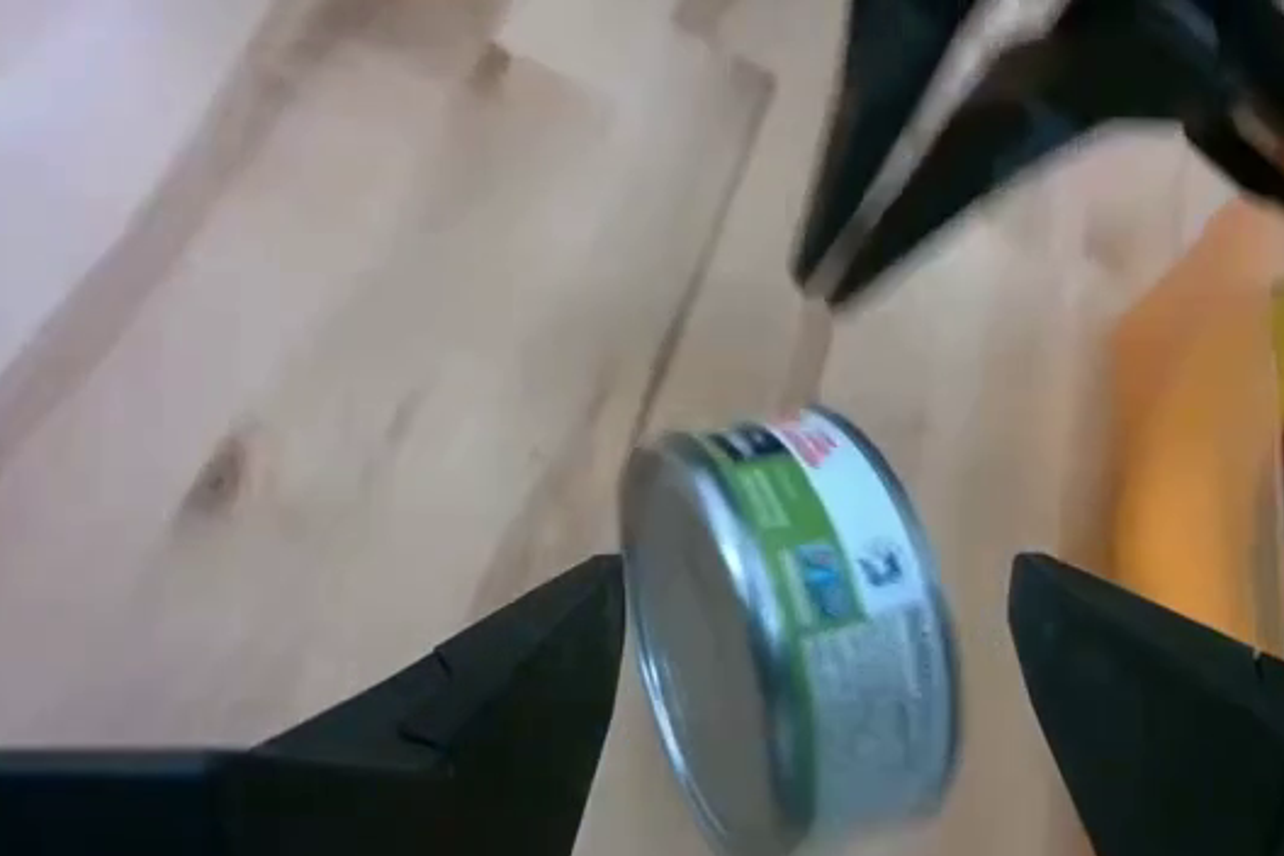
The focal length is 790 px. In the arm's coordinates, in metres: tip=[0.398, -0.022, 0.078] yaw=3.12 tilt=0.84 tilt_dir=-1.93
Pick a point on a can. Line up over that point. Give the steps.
Can: pixel (784, 633)
Going straight down, the gripper lands at: (799, 597)
Gap right in the image ≈ -0.002 m
Gap up in the image ≈ -0.005 m
Image right, in the arm's axes = (cos(yaw), sin(yaw)) = (cos(3.12), sin(3.12)) = (-1.000, 0.022)
Image up, in the arm's axes = (-sin(yaw), cos(yaw)) = (-0.022, -1.000)
Move = gap right · image right + gap up · image up = -0.002 · (-1.000, 0.022) + (-0.005) · (-0.022, -1.000) = (0.002, 0.005) m
New position = tip + move = (0.398, -0.022) + (0.002, 0.005) = (0.400, -0.017) m
Distance to move = √(0.002² + 0.005²) = 0.005 m
Lined up already (within 0.02 m)? 0.005 < 0.02, so yes
